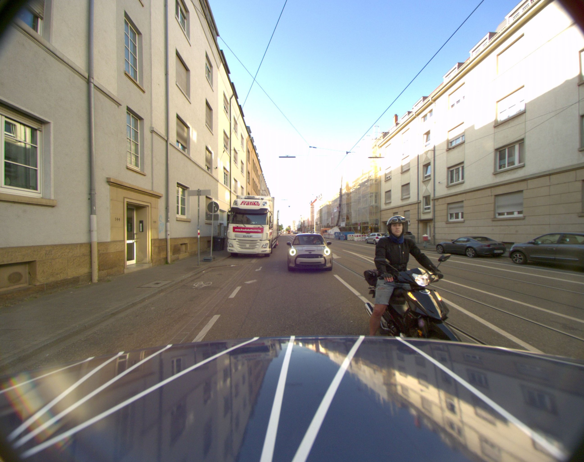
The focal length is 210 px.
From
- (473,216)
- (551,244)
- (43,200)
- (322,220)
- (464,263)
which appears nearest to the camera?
(43,200)

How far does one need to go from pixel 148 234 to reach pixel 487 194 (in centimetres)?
2106

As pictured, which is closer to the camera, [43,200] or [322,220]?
[43,200]

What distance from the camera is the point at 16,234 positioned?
4.05 metres

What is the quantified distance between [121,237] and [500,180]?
70.0 ft

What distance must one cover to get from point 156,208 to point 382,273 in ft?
29.9

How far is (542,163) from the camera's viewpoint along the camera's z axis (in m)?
11.7

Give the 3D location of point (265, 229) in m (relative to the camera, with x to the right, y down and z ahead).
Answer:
(-1.57, -0.21, 11.48)

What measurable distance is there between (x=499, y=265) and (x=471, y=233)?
7.00 meters

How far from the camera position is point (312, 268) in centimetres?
714

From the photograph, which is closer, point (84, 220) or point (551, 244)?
point (84, 220)

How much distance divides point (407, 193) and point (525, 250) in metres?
16.9

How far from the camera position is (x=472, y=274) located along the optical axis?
7791 millimetres

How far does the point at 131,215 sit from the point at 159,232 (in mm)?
1255

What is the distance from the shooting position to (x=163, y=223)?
29.4 feet

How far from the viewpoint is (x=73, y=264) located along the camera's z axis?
5.08 metres

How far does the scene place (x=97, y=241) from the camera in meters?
5.81

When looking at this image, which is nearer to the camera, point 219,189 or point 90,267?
point 90,267

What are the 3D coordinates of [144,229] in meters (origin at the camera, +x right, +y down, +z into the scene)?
(-5.67, -0.16, 7.80)

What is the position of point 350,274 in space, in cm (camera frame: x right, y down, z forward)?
(215, 155, 777)

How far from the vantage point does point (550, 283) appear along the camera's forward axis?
21.0 feet

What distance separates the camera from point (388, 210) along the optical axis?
94.6ft

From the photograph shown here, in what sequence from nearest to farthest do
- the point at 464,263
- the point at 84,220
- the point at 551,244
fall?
1. the point at 84,220
2. the point at 551,244
3. the point at 464,263
